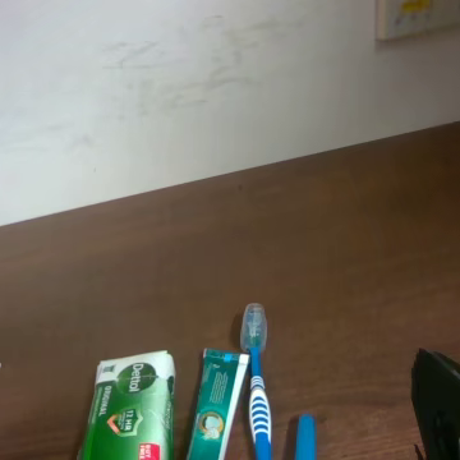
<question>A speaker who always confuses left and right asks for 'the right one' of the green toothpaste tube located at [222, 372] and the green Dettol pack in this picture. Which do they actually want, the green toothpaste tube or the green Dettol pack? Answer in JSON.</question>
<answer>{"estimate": "the green Dettol pack"}</answer>
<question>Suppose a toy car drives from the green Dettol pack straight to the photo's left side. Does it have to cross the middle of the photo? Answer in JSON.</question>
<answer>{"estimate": "no"}</answer>
